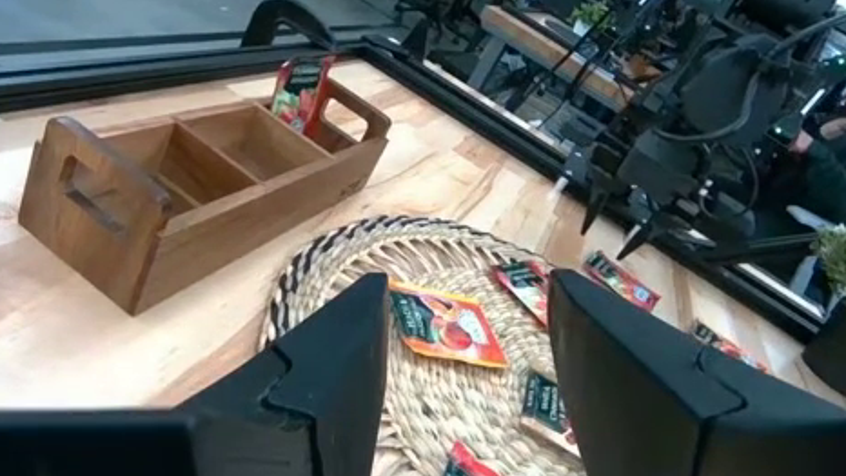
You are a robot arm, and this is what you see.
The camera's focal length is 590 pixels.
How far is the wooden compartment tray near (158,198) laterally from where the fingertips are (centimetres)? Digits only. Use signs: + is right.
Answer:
-12.3
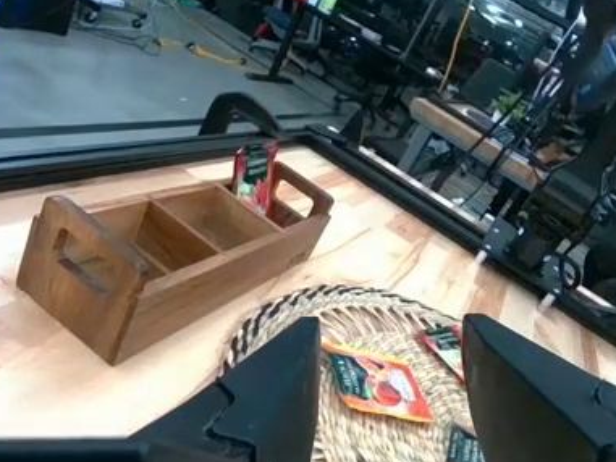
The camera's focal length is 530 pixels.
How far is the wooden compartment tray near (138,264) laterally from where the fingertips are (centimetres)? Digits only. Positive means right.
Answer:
-11.5
